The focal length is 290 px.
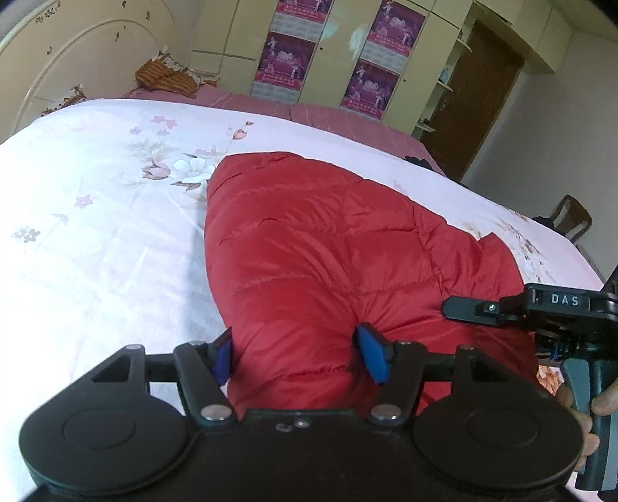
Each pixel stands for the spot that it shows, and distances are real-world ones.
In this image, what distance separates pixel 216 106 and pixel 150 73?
0.422 meters

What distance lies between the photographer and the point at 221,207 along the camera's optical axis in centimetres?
19.5

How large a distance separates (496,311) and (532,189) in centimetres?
301.7

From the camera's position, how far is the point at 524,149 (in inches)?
87.07

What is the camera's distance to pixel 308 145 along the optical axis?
1.509 feet

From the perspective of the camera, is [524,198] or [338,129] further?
[524,198]

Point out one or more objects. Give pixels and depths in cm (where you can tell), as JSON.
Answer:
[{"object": "bed", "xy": [97, 239], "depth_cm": 20.0}, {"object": "red jacket", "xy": [328, 247]}]

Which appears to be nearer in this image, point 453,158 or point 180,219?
point 180,219

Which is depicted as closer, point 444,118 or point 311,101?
point 311,101

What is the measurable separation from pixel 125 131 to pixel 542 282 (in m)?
0.808

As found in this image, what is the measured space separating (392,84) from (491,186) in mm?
1700

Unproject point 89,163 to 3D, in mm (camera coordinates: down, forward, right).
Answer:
(-123, 263, -258)

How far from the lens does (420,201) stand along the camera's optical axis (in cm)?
46.1

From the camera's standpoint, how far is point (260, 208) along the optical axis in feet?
0.606

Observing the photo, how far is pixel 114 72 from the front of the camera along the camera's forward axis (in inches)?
32.94

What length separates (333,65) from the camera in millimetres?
1858

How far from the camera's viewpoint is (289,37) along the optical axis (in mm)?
1677

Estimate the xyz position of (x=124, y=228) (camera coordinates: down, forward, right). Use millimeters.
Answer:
(-33, 220, -158)
